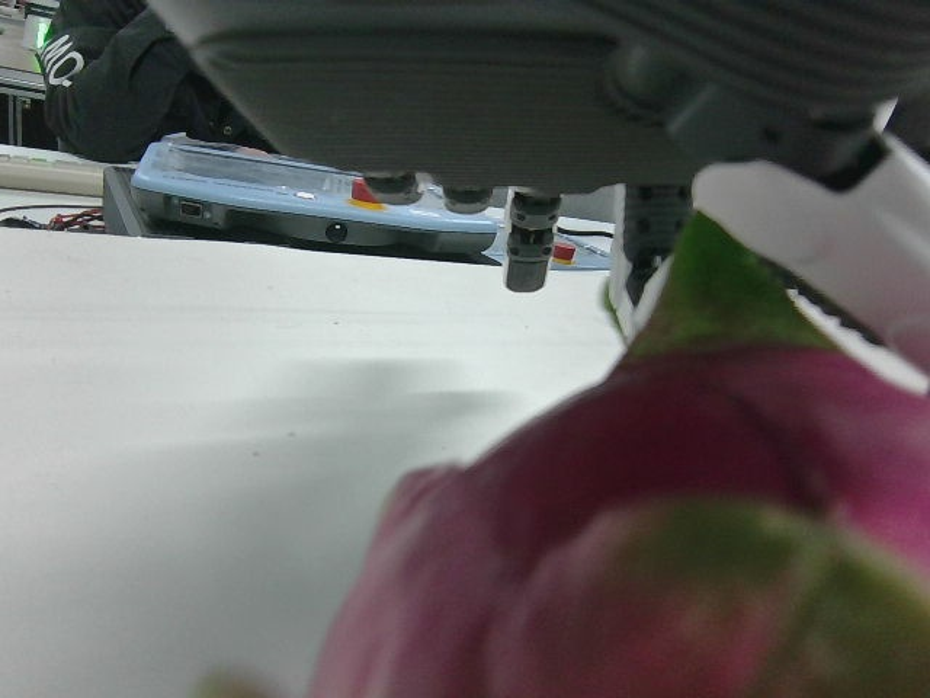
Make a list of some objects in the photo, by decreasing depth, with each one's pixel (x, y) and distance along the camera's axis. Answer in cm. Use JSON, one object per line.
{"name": "white keyboard", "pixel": [35, 170], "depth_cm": 72.7}
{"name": "blue electronic device", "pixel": [218, 188], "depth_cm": 50.1}

